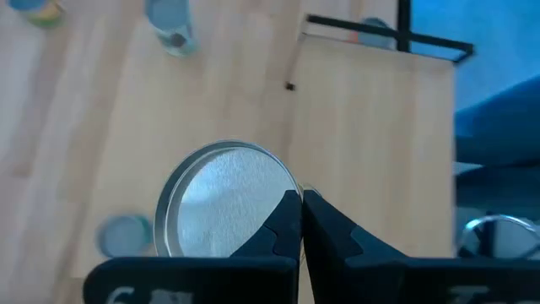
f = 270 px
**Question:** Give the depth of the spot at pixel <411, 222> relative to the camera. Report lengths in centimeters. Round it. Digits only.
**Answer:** 30

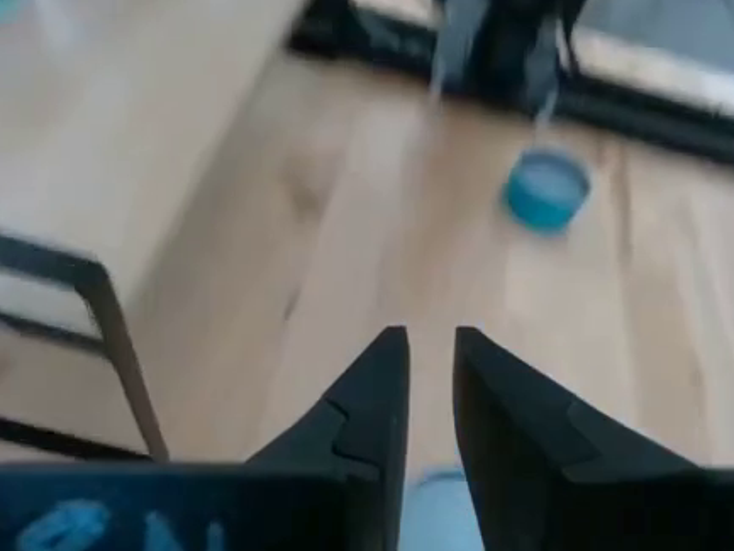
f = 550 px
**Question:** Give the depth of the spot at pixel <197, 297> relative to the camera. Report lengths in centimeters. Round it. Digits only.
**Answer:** 35

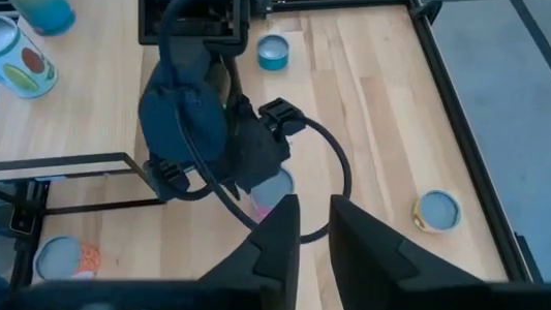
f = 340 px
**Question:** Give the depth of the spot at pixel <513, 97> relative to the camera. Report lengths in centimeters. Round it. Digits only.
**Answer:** 167

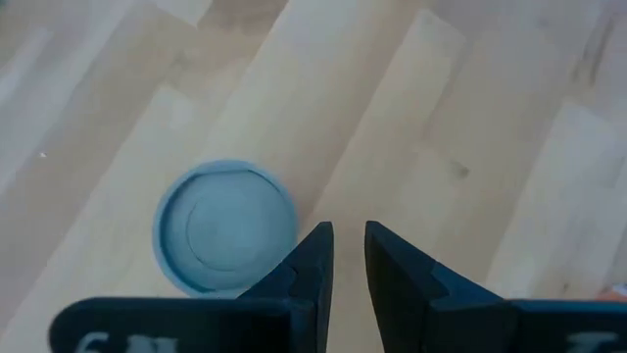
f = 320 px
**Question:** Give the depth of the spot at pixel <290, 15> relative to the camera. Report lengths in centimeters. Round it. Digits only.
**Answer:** 24

